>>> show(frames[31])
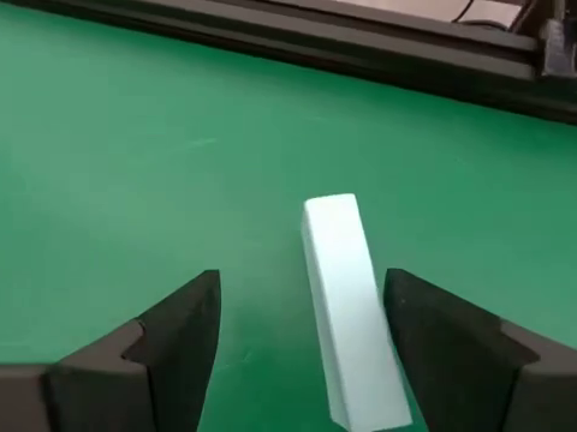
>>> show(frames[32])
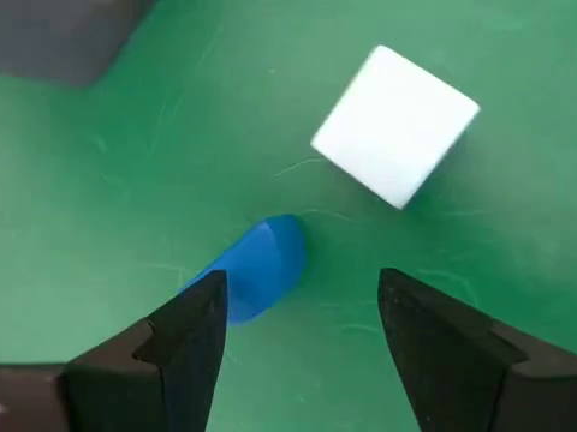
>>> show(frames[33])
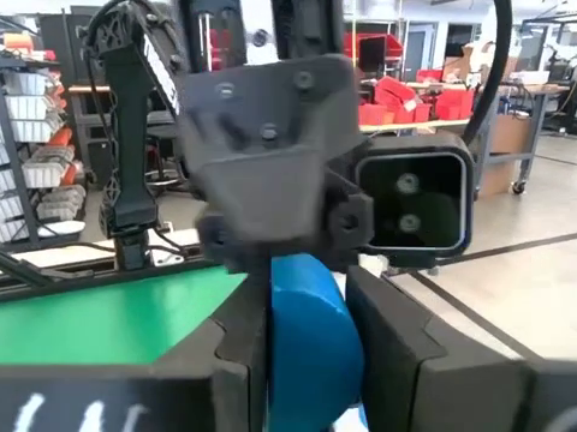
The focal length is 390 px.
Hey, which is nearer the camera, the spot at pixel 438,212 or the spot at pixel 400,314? The spot at pixel 400,314
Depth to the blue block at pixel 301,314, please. ~8.5 cm
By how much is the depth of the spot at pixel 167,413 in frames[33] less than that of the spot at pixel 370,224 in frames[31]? 10.1 cm
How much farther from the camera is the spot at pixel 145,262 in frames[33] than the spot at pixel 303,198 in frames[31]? 49.2 cm
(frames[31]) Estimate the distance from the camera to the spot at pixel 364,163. ~14.4 cm
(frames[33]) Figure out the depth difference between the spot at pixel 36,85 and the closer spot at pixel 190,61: ~196.5 cm
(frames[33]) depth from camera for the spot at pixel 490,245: ~264.0 cm
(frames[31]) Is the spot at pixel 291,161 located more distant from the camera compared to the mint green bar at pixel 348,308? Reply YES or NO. YES
